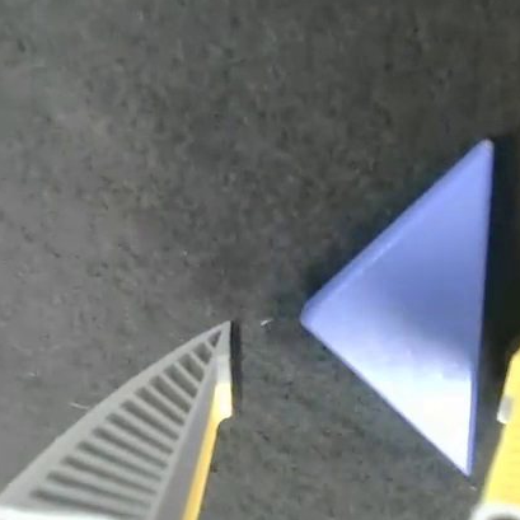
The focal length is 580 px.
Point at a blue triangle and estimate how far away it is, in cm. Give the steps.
Position in the image: (401, 313)
Opposite edges: (313, 296), (482, 307)
Apparent span = sqrt((482 - 313)^2 + (307 - 296)^2) = 169 px
Real span: about 3.3 cm
Distance from the camera = focal length * real span / apparent span = 580 * 3.3 / 169 = 11.3 cm
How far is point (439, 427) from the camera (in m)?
0.117
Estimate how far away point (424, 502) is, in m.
0.138
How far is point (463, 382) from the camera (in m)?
0.112
